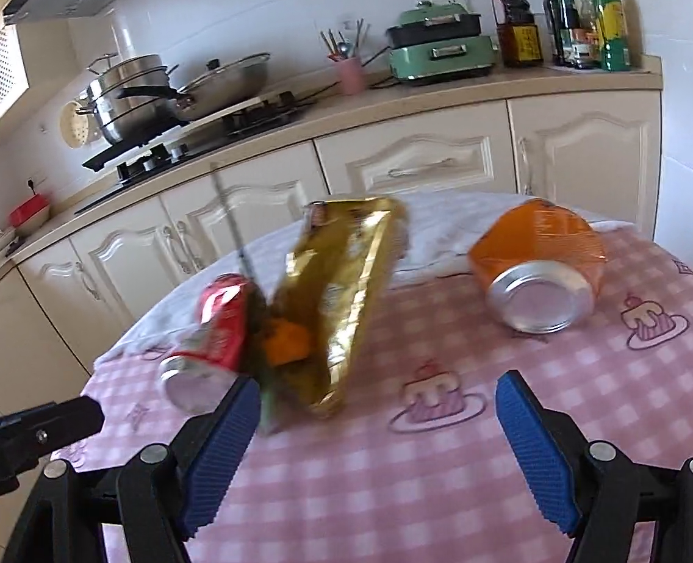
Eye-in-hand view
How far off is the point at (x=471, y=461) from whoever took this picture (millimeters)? 164 mm.
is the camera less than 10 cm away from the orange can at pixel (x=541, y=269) No.
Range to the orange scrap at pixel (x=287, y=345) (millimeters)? 235 mm.
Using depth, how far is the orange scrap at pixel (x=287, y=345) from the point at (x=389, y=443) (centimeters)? 8.9 cm.
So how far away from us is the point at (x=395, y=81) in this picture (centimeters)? 98.8 cm.
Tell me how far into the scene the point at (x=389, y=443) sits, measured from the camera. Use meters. 0.189 m.
